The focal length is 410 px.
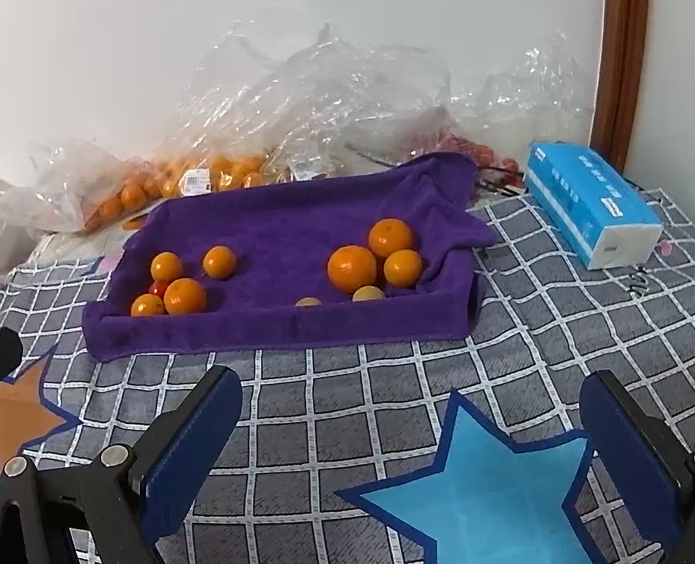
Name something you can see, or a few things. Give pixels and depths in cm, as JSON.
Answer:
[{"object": "blue tissue pack", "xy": [592, 216], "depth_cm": 31.3}]

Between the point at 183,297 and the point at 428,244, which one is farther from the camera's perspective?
the point at 428,244

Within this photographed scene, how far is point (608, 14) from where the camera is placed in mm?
435

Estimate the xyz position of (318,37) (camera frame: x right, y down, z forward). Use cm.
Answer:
(-5.1, -33.6, 49.3)

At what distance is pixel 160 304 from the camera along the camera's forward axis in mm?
347

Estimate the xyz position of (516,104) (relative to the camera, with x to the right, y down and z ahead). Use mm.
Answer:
(218, -236, 467)

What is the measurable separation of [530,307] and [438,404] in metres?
0.121

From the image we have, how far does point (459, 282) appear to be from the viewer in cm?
31.0

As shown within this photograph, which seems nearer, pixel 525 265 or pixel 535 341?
pixel 535 341

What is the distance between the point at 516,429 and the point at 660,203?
40.8 centimetres

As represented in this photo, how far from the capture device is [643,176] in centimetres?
51.2

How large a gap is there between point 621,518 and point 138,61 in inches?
29.54

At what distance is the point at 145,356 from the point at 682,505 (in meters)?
0.381

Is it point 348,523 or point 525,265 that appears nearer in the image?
point 348,523

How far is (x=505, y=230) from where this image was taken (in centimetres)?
40.0

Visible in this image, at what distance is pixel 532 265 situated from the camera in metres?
0.347

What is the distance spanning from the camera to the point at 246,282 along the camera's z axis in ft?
1.282

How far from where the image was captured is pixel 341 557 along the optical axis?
0.197 meters
